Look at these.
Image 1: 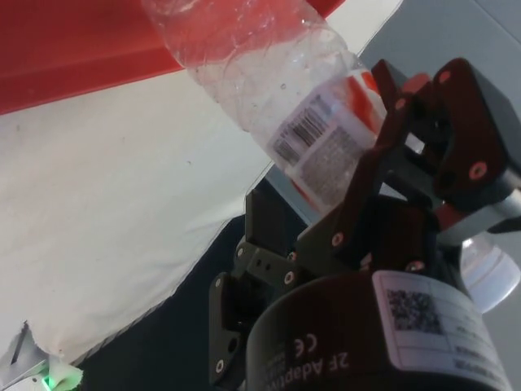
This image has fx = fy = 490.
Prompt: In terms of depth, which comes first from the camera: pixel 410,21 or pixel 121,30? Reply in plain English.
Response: Comparing pixel 410,21 and pixel 121,30, the smaller distance from the camera belongs to pixel 121,30.

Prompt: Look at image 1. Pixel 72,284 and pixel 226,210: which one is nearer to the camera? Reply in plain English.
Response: In the depth comparison of pixel 72,284 and pixel 226,210, the closer one is pixel 72,284.

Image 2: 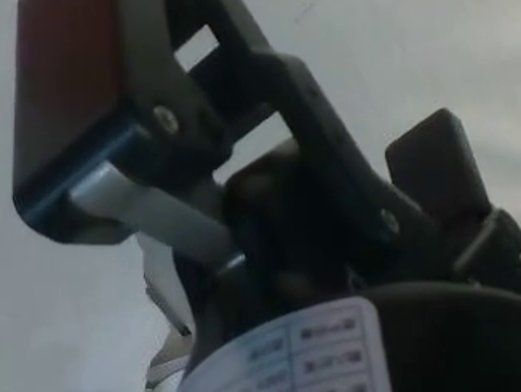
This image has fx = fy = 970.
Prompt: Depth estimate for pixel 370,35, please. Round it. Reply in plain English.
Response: From the viewpoint of this photo, pixel 370,35 is 58 centimetres away.

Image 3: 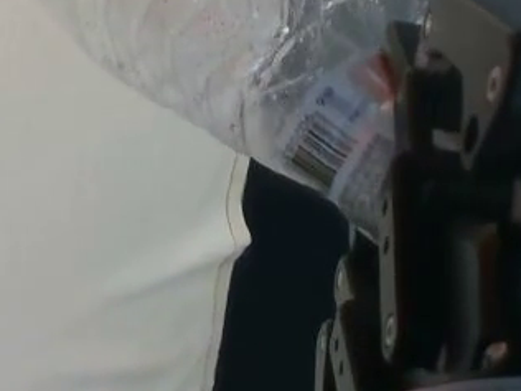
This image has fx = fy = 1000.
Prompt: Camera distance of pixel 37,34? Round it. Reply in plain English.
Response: The distance between the lens and pixel 37,34 is 55 centimetres.

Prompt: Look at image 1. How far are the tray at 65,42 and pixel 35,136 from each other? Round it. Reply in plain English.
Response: In the real scene, the tray at 65,42 and pixel 35,136 are separated by 8 centimetres, point to point.

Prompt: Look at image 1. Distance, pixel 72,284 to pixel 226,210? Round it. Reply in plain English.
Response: The distance from pixel 72,284 to pixel 226,210 is 31 centimetres.

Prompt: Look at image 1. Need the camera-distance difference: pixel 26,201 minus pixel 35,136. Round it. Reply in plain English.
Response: Pixel 26,201 sits deeper in the scene than pixel 35,136, by 5 centimetres.

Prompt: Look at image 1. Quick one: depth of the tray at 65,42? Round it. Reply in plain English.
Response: Along the camera's viewing axis, the tray at 65,42 is 25 centimetres out.

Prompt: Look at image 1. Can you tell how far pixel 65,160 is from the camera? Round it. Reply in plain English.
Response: Seen from the camera, pixel 65,160 lies at a depth of 35 centimetres.

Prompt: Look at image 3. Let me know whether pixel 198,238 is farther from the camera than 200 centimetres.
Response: No.

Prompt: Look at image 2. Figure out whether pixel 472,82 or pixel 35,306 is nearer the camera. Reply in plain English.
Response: Out of pixel 35,306 and pixel 472,82, closest to the camera is pixel 472,82.

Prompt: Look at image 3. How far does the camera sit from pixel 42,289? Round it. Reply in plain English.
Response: Along the camera's viewing axis, pixel 42,289 is 70 centimetres out.

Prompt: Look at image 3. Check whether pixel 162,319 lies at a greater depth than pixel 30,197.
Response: Yes.

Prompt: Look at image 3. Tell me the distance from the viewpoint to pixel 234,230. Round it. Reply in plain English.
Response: Pixel 234,230 lies at roughly 87 centimetres from the camera.

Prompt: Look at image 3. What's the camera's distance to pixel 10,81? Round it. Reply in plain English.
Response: In camera coordinates, pixel 10,81 has a depth of 56 centimetres.

